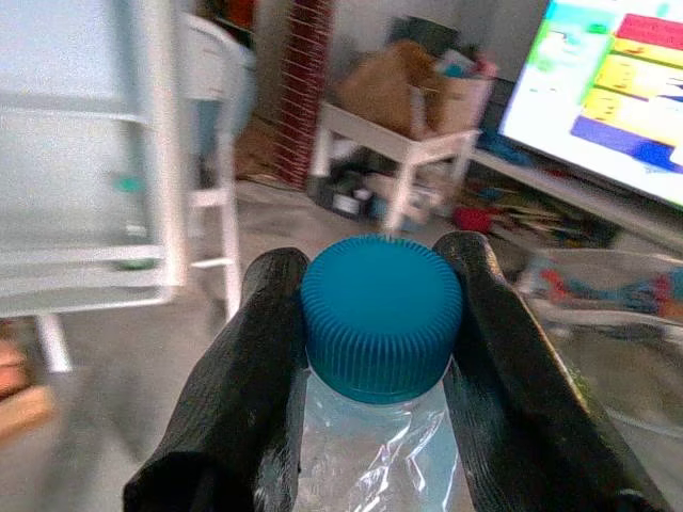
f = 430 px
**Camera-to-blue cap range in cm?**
Approx. 7.5 cm

